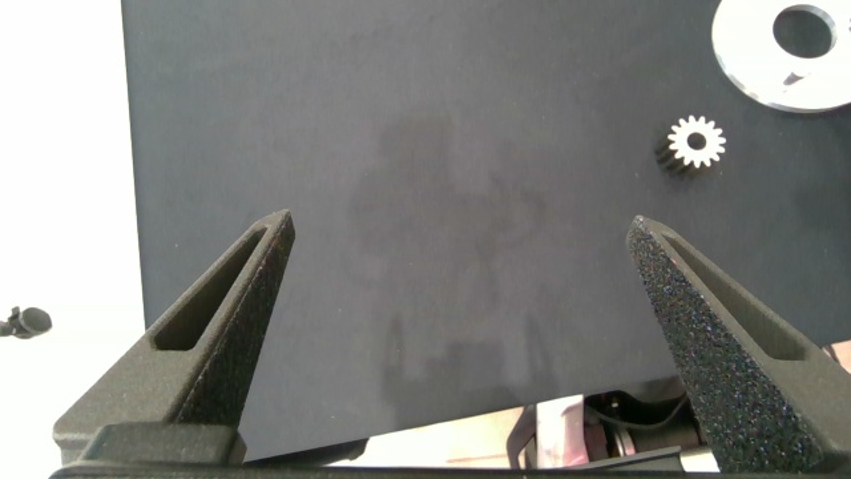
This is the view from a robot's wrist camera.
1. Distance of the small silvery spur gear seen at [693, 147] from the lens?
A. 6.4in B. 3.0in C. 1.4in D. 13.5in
D.
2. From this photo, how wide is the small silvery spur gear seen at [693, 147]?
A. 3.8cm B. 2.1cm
A.
